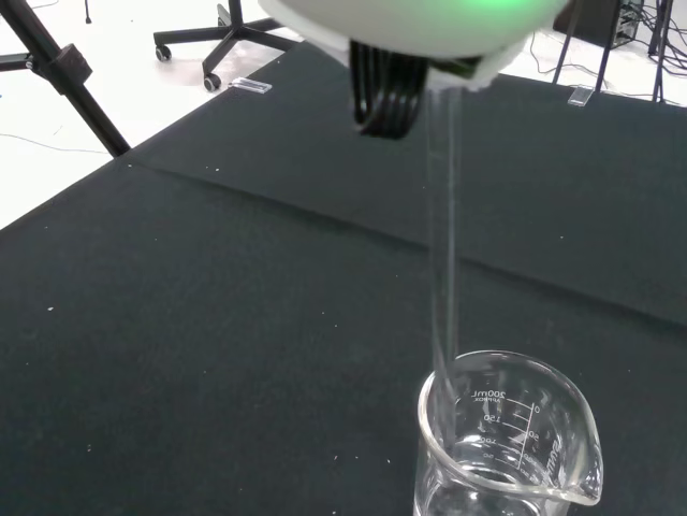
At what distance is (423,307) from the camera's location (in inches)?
17.54

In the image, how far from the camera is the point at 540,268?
47.7cm

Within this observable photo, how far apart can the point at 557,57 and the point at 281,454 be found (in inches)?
101.28

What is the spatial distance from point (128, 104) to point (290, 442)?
219.9cm

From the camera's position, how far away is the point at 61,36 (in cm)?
282.6

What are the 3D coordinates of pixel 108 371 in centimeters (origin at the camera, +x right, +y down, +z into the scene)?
(-14.6, 6.9, 40.5)

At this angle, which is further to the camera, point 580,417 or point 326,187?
point 326,187

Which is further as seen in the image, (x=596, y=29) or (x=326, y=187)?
(x=596, y=29)

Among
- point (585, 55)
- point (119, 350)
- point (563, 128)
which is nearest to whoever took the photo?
point (119, 350)

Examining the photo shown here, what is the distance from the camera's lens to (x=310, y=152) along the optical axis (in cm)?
61.2

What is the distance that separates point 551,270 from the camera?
475 millimetres

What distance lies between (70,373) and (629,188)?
17.88 inches

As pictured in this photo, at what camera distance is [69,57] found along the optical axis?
1.920ft

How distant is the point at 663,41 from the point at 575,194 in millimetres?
2208

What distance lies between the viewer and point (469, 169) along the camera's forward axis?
0.58 meters

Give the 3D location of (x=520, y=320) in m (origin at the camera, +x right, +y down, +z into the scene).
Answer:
(0.115, 0.041, 0.435)

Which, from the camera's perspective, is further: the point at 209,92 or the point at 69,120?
the point at 209,92

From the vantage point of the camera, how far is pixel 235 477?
0.35m

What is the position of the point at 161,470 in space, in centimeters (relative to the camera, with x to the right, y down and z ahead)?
(-9.8, 11.2, 35.1)

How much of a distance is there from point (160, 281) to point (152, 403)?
0.11m

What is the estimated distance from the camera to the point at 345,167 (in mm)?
591

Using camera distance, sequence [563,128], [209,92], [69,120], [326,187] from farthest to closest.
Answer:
[209,92], [69,120], [563,128], [326,187]
